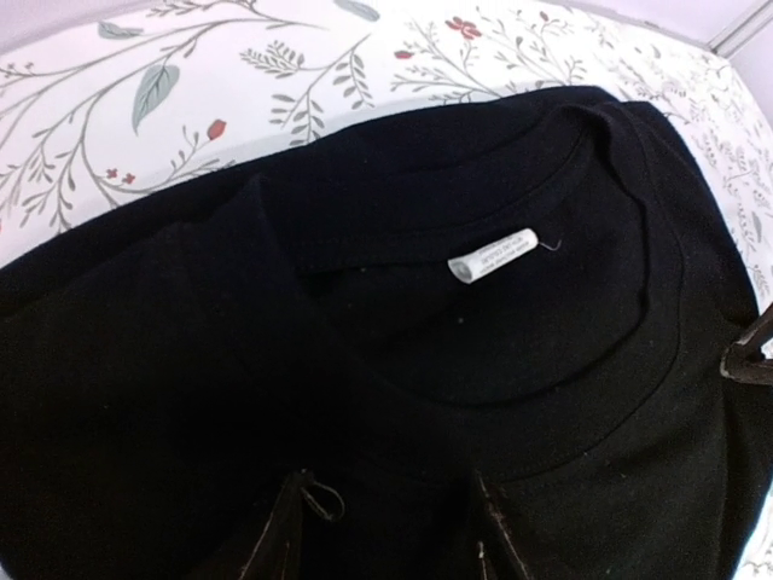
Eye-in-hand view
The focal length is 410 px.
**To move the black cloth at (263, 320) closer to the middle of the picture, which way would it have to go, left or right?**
Right.

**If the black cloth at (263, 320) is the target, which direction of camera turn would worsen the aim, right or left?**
Right.

